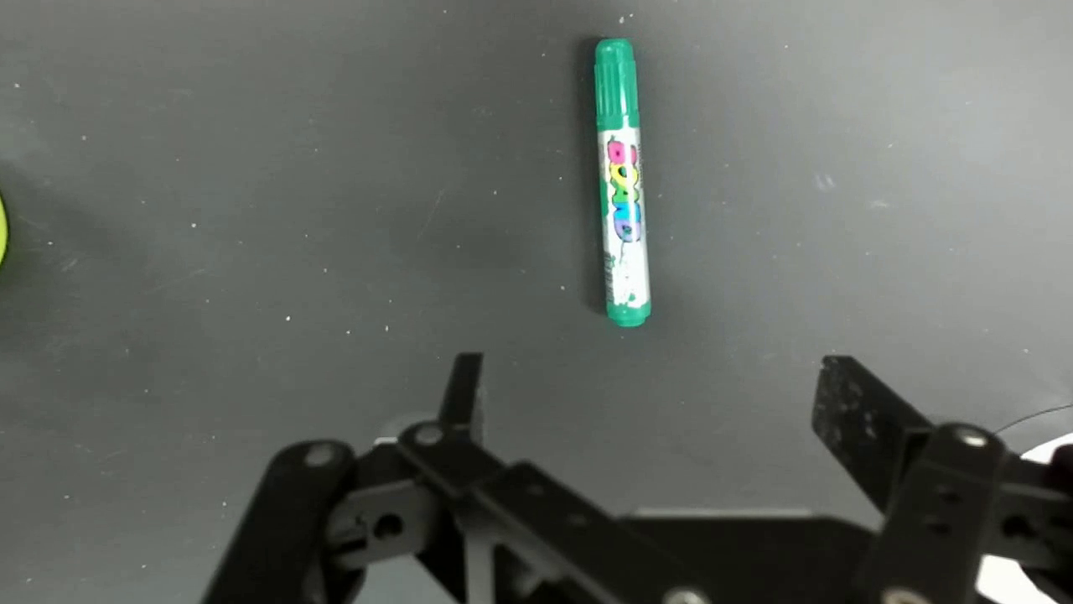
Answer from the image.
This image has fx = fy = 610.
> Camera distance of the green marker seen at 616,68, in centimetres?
23.8cm
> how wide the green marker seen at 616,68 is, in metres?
0.017m
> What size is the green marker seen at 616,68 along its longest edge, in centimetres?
11.8cm
